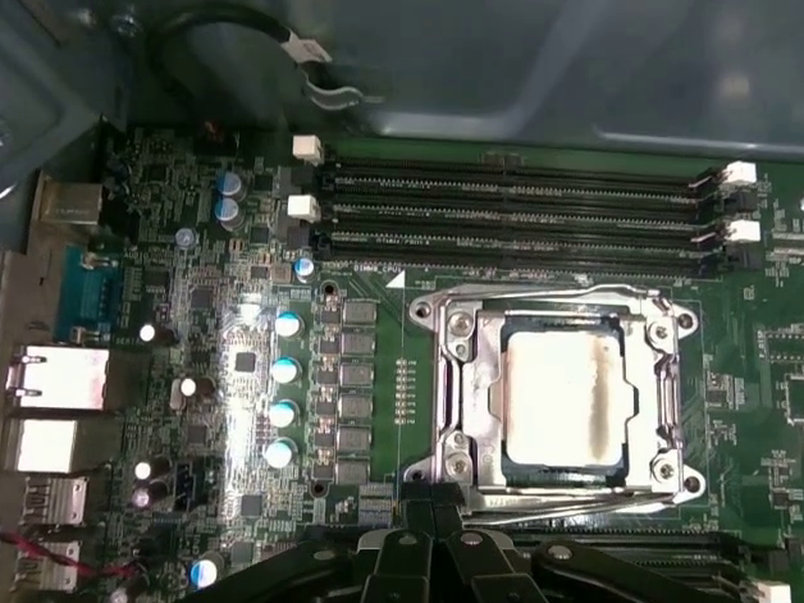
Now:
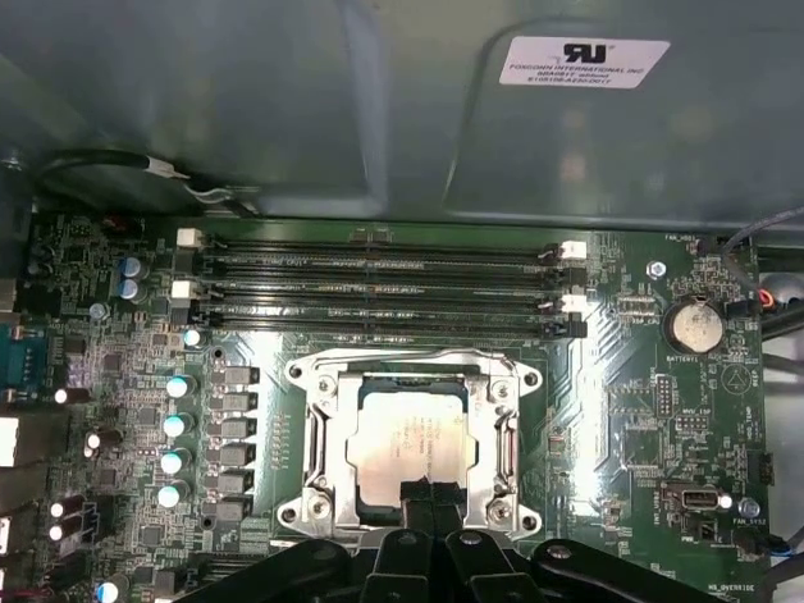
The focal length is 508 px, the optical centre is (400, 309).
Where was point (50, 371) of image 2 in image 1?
[126, 308]
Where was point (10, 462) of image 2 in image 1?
[99, 404]
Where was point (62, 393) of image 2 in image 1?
[148, 329]
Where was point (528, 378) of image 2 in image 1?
[680, 320]
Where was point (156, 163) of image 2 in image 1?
[295, 37]
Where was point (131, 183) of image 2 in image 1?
[249, 72]
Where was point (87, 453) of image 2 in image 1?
[174, 405]
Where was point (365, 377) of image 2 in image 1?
[506, 315]
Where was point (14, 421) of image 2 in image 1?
[103, 353]
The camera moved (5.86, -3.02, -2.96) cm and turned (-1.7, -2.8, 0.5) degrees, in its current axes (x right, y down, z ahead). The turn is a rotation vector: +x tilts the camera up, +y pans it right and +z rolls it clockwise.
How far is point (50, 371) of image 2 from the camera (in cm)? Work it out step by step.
Match in image 1: (126, 308)
Lens distortion: small
Without the rotation = (126, 308) rotated by (1.7, 2.8, -0.5) degrees = (157, 295)
Parallax in x = 157 − 50 = 107 px
Pixels from centre = 157 − 400 = -243 px
Depth = (focal length × move right − pixels from centre × move ahead) / parallax = (508 × 5.86 − (-243) × (-2.96)) / 107 = (2976.88 − 719.28) / 107 = 2257.6 / 107 = 21.1 cm
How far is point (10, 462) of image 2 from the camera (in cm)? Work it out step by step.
Match in image 1: (99, 404)
Lens distortion: small
Without the rotation = (99, 404) rotated by (1.7, 2.8, -0.5) degrees = (134, 389)
Parallax in x = 134 − 10 = 124 px
Pixels from centre = 134 − 400 = -266 px
Depth = (focal length × move right − pixels from centre × move ahead) / parallax = (508 × 5.86 − (-266) × (-2.96)) / 124 = (2976.88 − 787.36) / 124 = 2189.52 / 124 = 17.7 cm
